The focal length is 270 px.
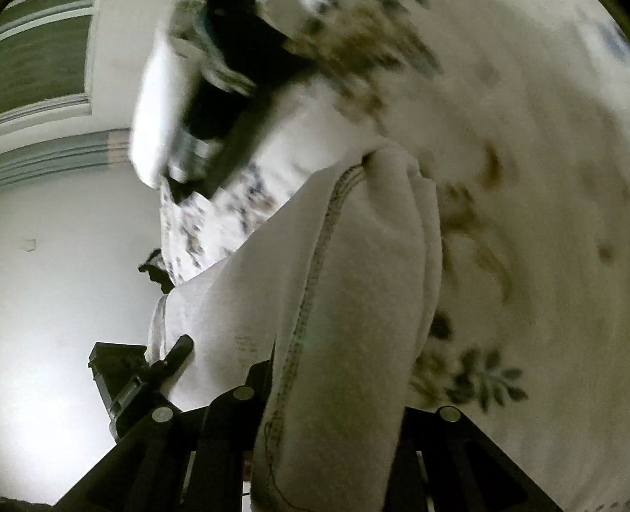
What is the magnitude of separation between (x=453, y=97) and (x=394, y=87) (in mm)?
59

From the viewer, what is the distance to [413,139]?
0.189 meters

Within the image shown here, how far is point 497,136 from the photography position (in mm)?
135

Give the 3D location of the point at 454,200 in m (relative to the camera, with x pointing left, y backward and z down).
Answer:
(-0.102, -0.171, -0.042)

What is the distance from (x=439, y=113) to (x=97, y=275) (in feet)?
6.849

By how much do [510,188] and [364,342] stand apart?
0.153 metres

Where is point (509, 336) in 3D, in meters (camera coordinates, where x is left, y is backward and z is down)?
(-0.137, -0.140, 0.053)

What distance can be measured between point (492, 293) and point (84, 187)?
242.7 centimetres

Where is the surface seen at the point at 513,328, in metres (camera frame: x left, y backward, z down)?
(-0.138, -0.138, 0.047)

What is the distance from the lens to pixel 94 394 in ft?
3.617

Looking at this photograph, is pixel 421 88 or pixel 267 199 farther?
pixel 267 199

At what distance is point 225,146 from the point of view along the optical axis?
1.004 ft

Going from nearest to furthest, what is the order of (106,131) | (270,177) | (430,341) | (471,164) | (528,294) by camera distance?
1. (528,294)
2. (471,164)
3. (430,341)
4. (270,177)
5. (106,131)

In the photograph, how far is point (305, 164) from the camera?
11.34 inches

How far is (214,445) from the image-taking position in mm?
49

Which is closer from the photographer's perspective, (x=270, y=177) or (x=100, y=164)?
(x=270, y=177)

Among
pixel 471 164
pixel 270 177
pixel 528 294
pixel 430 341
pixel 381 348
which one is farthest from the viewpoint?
pixel 270 177

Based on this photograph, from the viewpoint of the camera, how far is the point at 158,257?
146.3cm

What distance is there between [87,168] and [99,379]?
6.977 feet

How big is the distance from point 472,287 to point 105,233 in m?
2.173

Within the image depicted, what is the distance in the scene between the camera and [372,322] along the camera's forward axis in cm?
6.7

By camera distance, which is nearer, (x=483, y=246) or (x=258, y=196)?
(x=483, y=246)

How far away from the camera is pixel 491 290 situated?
0.501ft
